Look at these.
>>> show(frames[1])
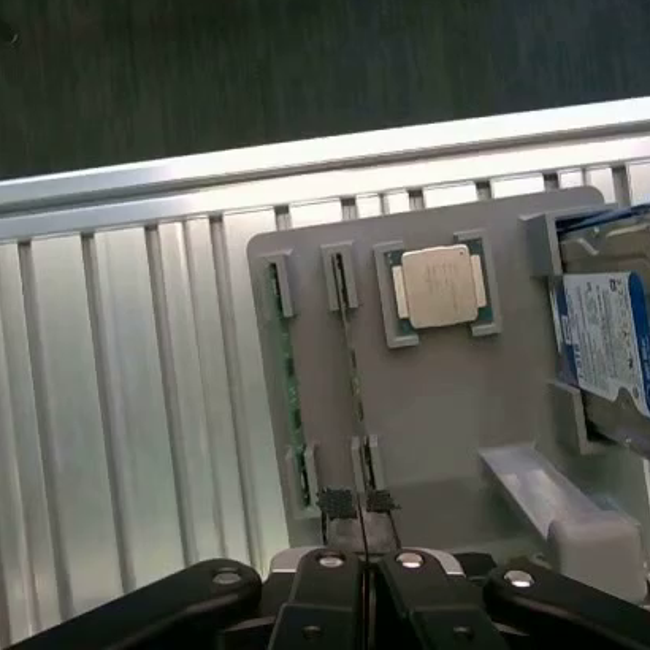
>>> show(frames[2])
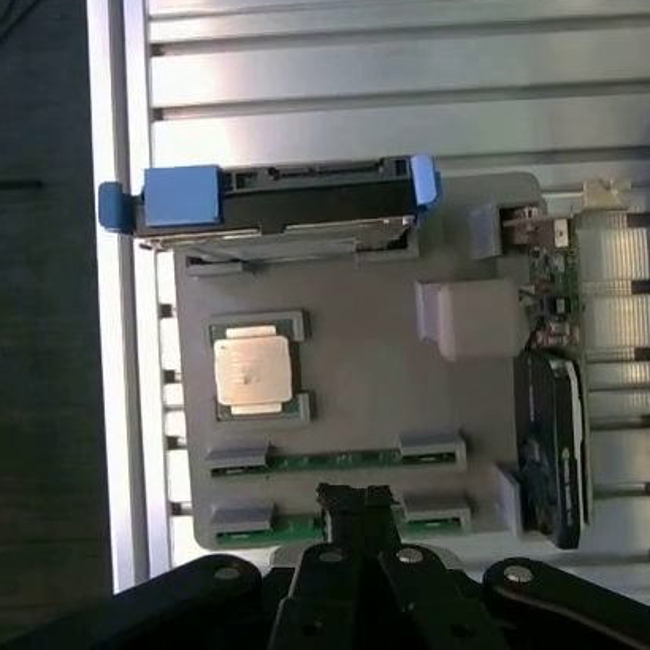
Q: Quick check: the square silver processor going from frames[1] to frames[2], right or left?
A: left
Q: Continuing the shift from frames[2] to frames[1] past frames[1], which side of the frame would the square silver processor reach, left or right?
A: right
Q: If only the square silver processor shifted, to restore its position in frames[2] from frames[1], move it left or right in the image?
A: left
